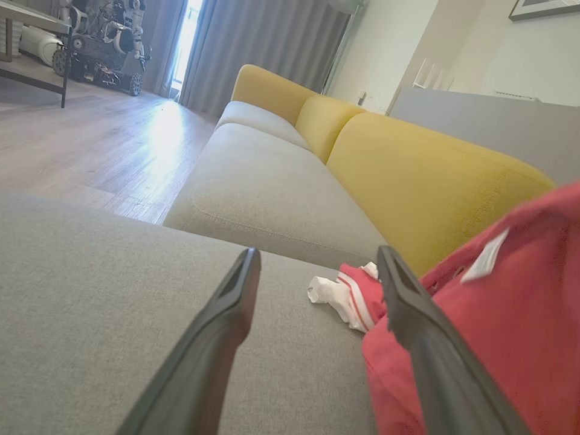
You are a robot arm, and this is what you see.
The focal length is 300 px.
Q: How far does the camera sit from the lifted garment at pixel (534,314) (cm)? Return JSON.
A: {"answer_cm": 12}
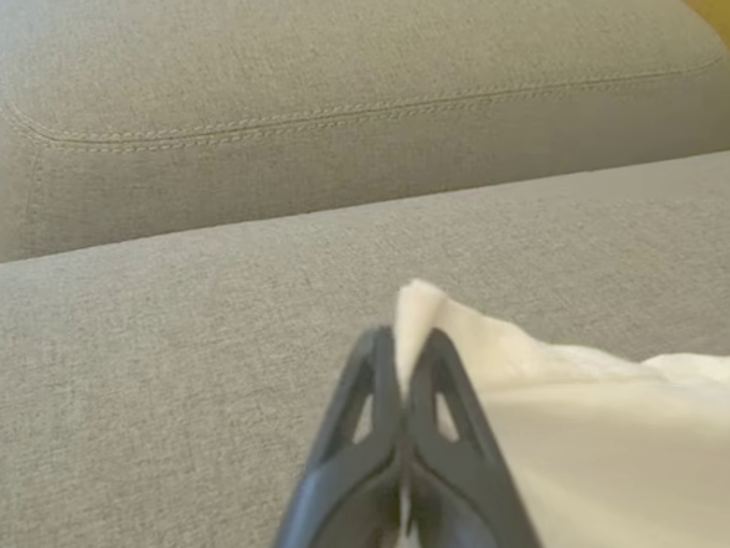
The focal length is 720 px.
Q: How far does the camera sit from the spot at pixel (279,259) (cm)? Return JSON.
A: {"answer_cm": 28}
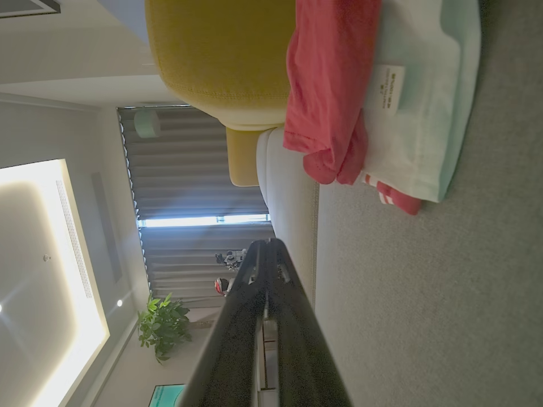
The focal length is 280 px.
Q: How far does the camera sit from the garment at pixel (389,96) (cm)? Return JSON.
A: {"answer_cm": 16}
